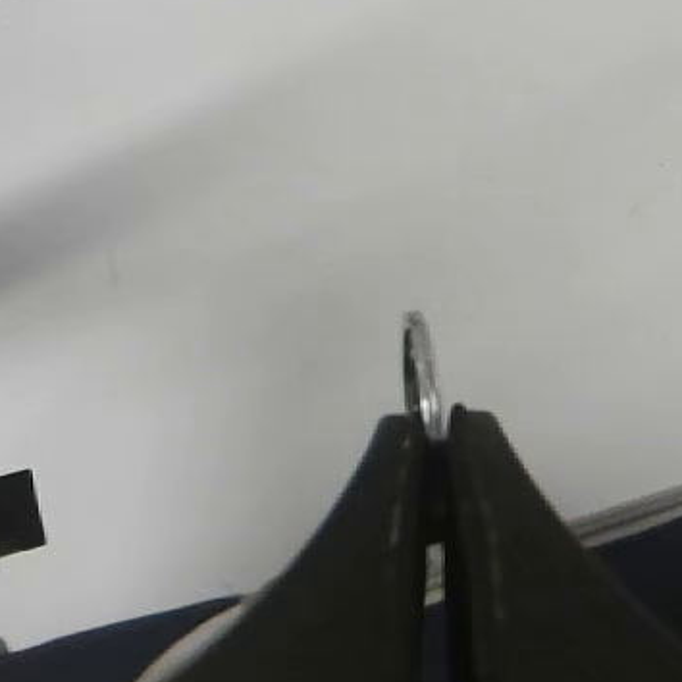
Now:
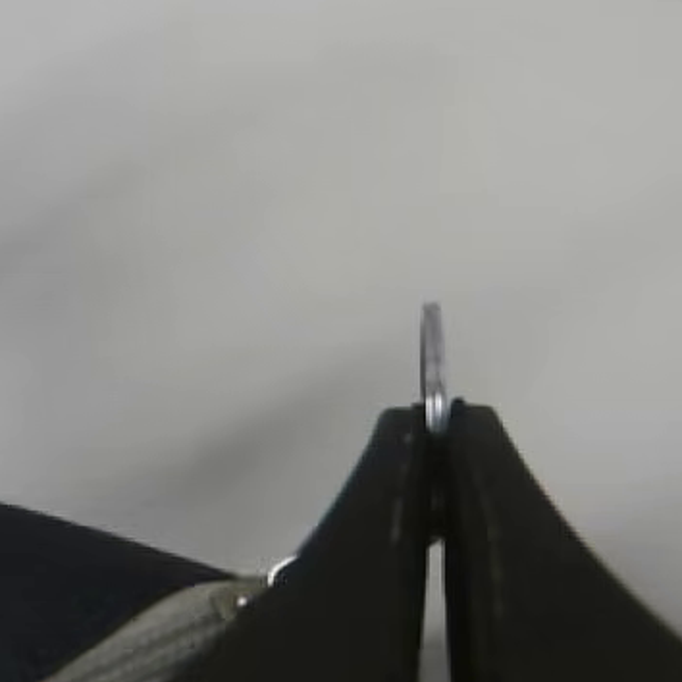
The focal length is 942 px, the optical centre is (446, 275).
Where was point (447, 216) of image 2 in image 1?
out of view
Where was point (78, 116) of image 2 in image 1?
[344, 71]
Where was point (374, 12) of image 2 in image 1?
[619, 3]
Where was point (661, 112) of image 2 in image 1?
out of view
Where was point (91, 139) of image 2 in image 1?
[358, 92]
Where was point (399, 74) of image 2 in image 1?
[645, 61]
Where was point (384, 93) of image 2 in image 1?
[631, 76]
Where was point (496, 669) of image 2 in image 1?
on the gripper
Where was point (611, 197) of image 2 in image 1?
out of view
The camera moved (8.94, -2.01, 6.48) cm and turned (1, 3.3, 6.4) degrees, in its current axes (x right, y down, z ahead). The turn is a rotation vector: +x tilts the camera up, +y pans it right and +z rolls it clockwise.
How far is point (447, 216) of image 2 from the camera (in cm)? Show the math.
Same point in image 1: out of view, so can't triangulate
Depth by eye: about 40.5 cm
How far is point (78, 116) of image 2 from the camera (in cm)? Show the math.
Same point in image 1: (344, 71)
Lens distortion: small
Corrected for the turn = (344, 71) rotated by (-1, -3.3, -6.4) degrees = (268, 102)
Disparity in x = 268 - 78 = 190 px
Pixels from centre = 268 - 446 = -178 px
Depth = (focal length * move right - pixels from centre * move ahead) / disparity = (942 * 8.94 - (-178) * 6.48) / 190 = (8421.48 - (-1153.44)) / 190 = 9574.92 / 190 = 50.4 cm
